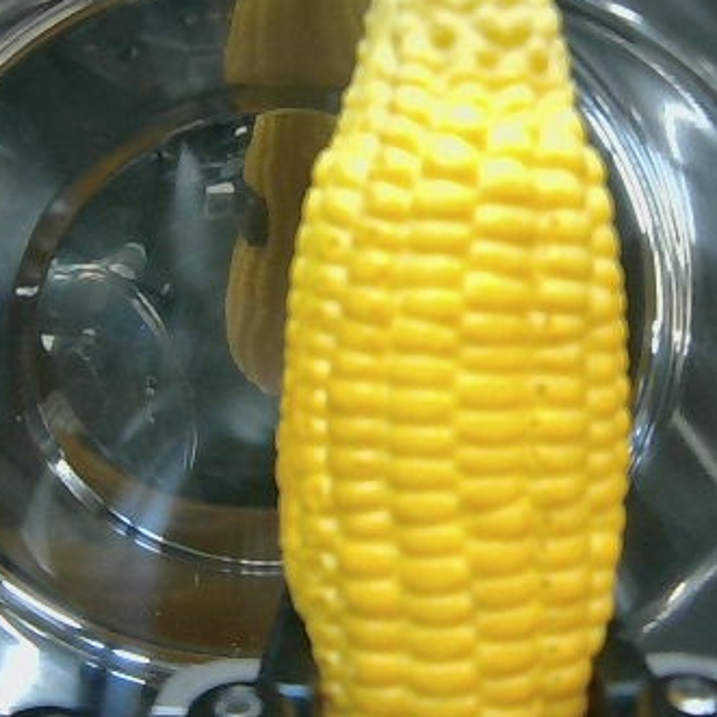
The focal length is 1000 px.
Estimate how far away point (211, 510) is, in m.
0.276
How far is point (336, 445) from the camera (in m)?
0.115
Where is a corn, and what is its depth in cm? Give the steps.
Pixel: (451, 440)
Edges: (289, 313), (622, 313)
Span in the image = 622 - 289 = 333 px
Physical span ~ 3.9 cm
Distance from the camera = focal length * physical span / span in the image = 1000 * 3.9 / 333 = 11.7 cm
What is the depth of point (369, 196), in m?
0.112
